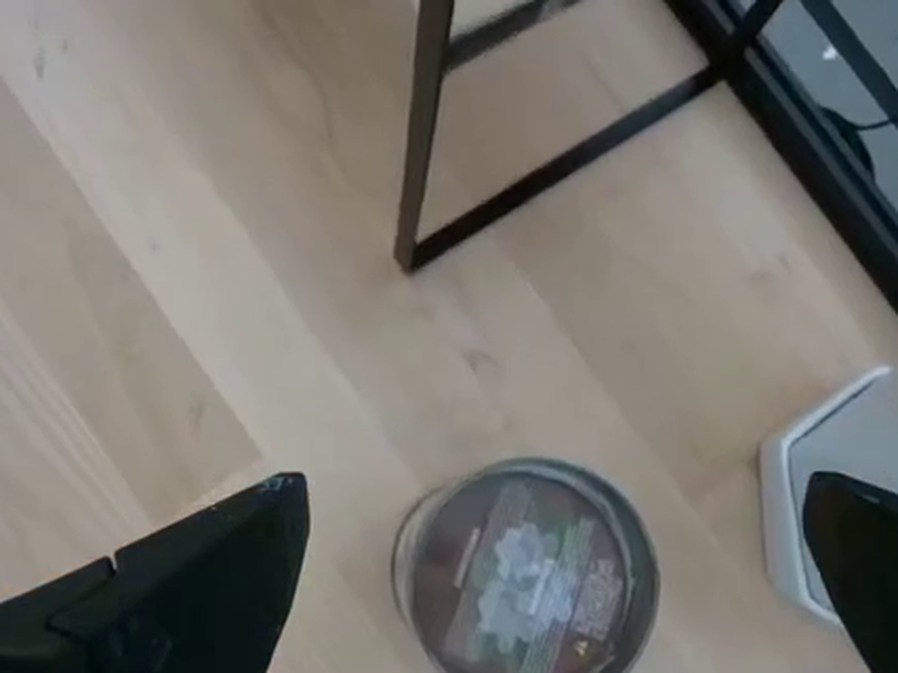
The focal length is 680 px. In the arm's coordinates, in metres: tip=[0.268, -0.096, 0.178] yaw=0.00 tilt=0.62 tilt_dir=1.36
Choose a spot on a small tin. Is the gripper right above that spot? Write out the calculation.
Small tin: at (526, 583)
Spot straight below the gripper: (472, 527)
Offset right in the picture ≈ 0.018 m
Offset up in the picture ≈ -0.016 m
Picture right, in the arm's axes = (cos(yaw), sin(yaw)) = (cos(0.00), sin(0.00)) = (1.000, 0.000)
Picture up, in the arm's axes = (-sin(yaw), cos(yaw)) = (0.000, 1.000)
Move = offset right * picture right + offset up * picture up = 0.018 * (1.000, 0.000) + (-0.016) * (0.000, 1.000) = (0.018, -0.016) m
Target = tip + move = (0.268, -0.096) + (0.018, -0.016) = (0.286, -0.112) m
Distance to move = sqrt(0.018^2 + (-0.016)^2) = 0.024 m
Lined up (within 0.02 m)? 0.024 >= 0.02, so no
